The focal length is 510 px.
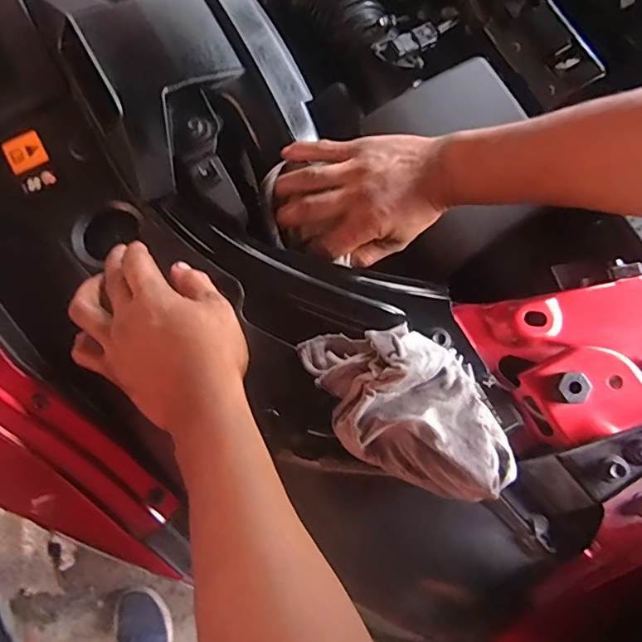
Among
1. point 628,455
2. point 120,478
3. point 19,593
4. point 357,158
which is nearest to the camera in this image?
point 628,455

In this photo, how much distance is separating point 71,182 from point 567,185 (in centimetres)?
40.4

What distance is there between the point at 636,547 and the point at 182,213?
41.9 centimetres

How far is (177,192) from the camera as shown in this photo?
1.447 feet

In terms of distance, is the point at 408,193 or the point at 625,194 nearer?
the point at 625,194

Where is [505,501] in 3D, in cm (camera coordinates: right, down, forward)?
(13.2, 13.0, 36.3)

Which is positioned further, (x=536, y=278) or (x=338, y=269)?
(x=536, y=278)

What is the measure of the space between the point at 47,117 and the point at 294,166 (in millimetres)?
226

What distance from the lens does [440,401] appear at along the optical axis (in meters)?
0.340

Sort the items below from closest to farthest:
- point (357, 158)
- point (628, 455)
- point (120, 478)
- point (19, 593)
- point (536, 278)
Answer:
point (628, 455), point (120, 478), point (357, 158), point (536, 278), point (19, 593)

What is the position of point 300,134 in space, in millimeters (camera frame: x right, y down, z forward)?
(-19, -173, 469)

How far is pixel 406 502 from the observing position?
38.2 cm

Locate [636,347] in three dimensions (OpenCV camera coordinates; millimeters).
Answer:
(236, 20, 378)

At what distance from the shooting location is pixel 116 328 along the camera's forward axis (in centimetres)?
34.9

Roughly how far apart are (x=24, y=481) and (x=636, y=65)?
0.672m

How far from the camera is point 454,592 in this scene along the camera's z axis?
1.181ft

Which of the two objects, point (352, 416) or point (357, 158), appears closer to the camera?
point (352, 416)

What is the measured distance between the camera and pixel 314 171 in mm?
422

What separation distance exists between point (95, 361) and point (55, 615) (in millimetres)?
1139

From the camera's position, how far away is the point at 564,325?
1.259 feet

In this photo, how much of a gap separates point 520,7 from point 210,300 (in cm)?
42.9

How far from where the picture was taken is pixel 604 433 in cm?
35.0

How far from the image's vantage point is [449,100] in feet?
1.635
